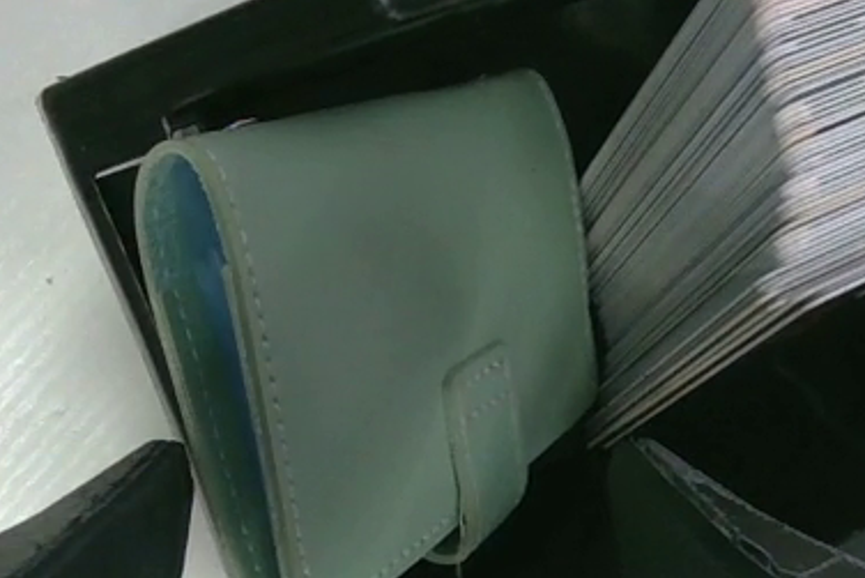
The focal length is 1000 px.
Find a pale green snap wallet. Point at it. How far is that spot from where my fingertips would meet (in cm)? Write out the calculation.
Where the fingertips would meet: pixel (396, 459), depth ≈ 15.0 cm
Pale green snap wallet: pixel (360, 229), depth ≈ 14.8 cm
Ahead = object depth - fingertip depth = 14.8 - 15.0 = -0.2 cm
Right of the fingertips ≈ -0.5 cm
Down from the fingertips ≈ -3.4 cm
Distance = √(ahead² + right² + down²) = √((-0.2)² + (-0.5)² + (-3.4)²) = 3.4 cm
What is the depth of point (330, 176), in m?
0.144
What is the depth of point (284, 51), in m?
0.133
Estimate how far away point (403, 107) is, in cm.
16.4
